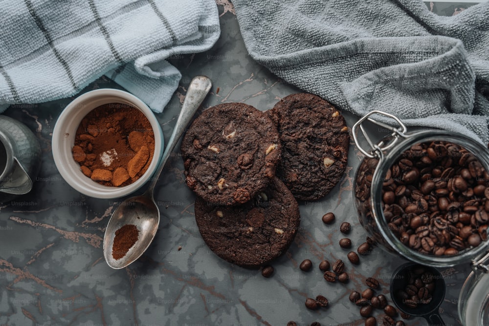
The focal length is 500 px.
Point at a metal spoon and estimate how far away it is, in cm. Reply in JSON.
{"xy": [146, 202], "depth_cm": 41.3}
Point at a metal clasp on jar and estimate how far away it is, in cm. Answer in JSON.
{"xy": [385, 141], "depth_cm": 36.8}
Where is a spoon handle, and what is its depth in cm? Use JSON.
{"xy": [183, 119], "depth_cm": 40.9}
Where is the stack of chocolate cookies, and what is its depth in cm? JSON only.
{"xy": [259, 171], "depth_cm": 38.7}
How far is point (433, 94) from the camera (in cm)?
39.6
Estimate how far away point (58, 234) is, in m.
0.43
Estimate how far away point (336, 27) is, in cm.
41.4
